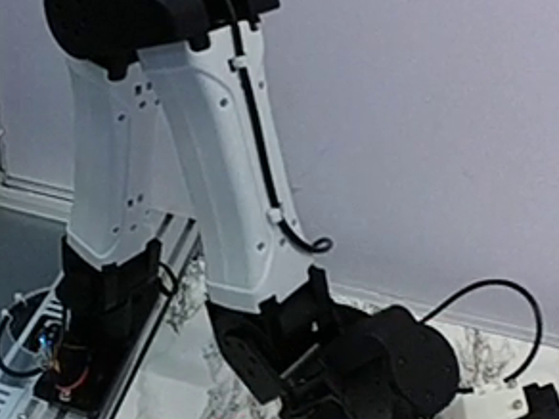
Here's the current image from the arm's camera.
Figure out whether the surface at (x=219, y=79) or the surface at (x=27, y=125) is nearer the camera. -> It's the surface at (x=219, y=79).
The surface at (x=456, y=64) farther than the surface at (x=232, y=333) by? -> Something like 0.208 meters.
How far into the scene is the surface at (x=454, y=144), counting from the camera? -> 0.697 meters, roughly.
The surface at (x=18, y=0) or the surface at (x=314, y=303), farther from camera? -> The surface at (x=18, y=0) is deeper.
